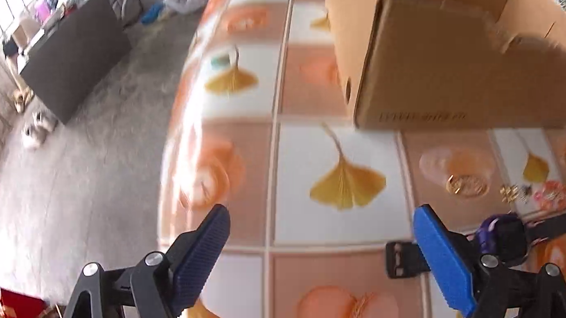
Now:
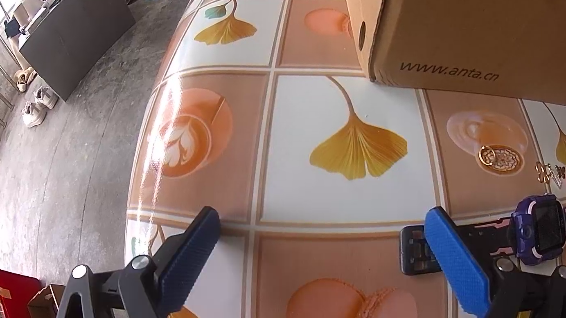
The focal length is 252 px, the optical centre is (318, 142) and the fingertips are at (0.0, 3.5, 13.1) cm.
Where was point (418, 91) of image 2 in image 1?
[396, 134]
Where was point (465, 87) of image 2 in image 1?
[436, 126]
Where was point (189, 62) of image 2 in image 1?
[203, 111]
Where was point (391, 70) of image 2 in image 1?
[371, 122]
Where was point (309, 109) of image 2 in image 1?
[307, 153]
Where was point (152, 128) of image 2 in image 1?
[175, 170]
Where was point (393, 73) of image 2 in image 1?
[373, 123]
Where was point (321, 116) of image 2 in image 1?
[317, 159]
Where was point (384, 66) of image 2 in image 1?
[366, 119]
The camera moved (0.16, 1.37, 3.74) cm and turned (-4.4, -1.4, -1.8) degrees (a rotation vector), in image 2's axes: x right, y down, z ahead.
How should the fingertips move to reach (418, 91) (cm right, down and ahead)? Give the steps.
Same point in image 1: (396, 134)
Lens distortion: too large to triangulate
Depth: about 15.4 cm
Right of the camera: about 6.5 cm
Down from the camera: about -3.3 cm
Offset = (right, down, depth) - fingertips = (6.5, -3.3, 15.4) - (0.0, 3.5, 13.1) = (6.5, -6.8, 2.3) cm
Between the fingers? no
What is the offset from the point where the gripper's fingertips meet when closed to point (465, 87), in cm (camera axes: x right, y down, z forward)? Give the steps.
Same point in image 1: (436, 126)
Lens distortion: too large to triangulate
Depth: about 15.1 cm
Right of the camera: about 10.2 cm
Down from the camera: about -3.8 cm
Offset = (right, down, depth) - fingertips = (10.2, -3.8, 15.1) - (0.0, 3.5, 13.1) = (10.2, -7.3, 2.0) cm
Between the fingers? no
